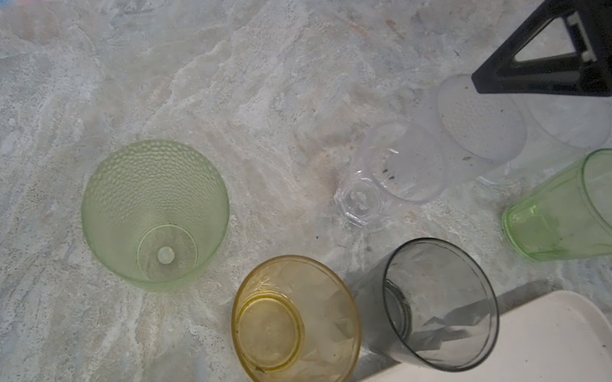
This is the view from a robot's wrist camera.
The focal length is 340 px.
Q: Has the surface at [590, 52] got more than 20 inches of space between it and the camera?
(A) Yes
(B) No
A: B
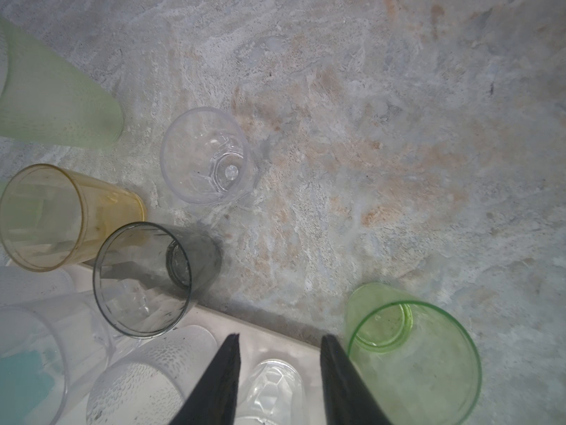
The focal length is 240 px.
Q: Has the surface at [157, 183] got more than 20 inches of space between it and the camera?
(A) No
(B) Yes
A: A
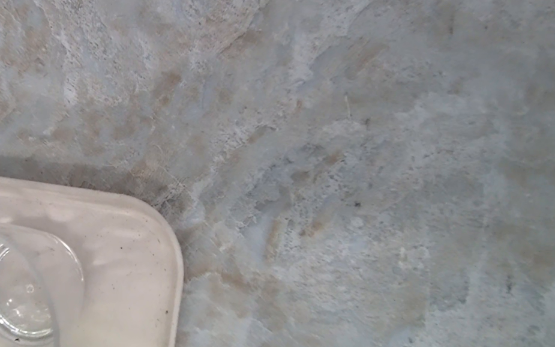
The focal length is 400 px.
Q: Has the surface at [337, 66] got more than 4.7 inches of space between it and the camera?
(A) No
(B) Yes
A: B
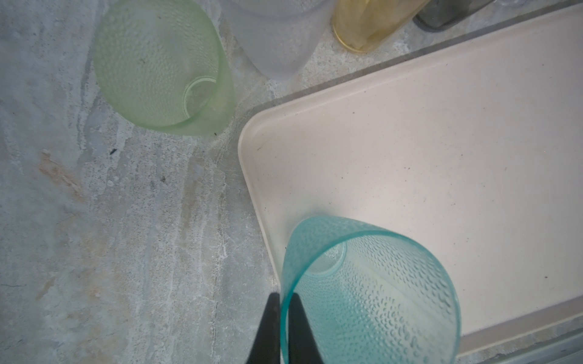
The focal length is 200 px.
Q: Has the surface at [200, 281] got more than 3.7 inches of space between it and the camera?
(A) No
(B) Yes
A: B
